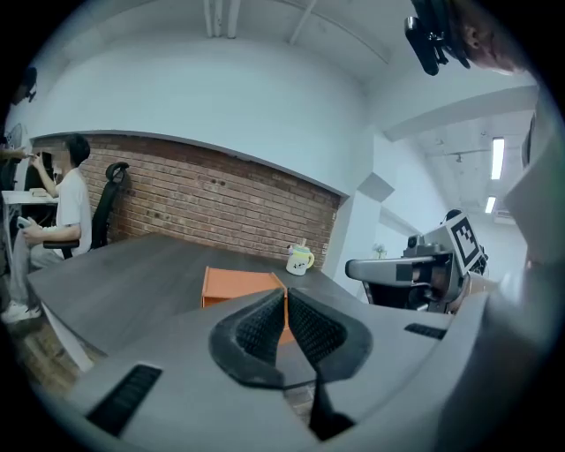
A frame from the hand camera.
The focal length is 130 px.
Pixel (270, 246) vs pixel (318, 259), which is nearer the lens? pixel (270, 246)
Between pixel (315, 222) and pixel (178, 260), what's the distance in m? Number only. 1.036
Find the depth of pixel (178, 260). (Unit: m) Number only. 0.484
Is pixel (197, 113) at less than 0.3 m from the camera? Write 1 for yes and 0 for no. 0
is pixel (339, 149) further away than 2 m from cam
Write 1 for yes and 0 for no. 0
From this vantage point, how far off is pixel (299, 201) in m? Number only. 1.107
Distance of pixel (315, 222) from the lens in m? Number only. 1.176
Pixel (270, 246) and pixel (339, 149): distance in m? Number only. 1.039
